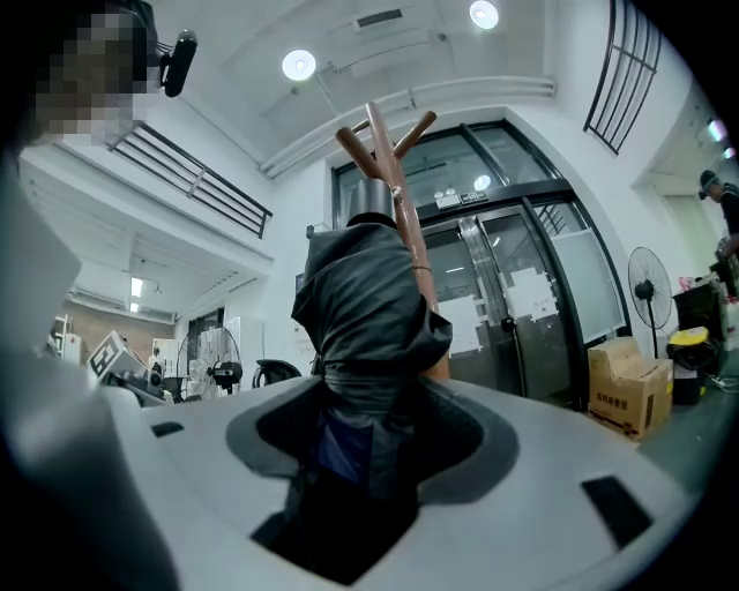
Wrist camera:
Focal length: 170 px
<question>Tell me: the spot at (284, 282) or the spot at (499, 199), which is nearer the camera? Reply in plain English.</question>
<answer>The spot at (499, 199), it seems.</answer>
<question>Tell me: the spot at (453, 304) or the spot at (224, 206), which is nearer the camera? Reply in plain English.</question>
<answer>The spot at (453, 304), it seems.</answer>
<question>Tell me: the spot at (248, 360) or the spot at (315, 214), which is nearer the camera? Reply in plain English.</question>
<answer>The spot at (248, 360), it seems.</answer>
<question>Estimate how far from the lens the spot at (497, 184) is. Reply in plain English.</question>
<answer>Estimated at 1.80m.</answer>
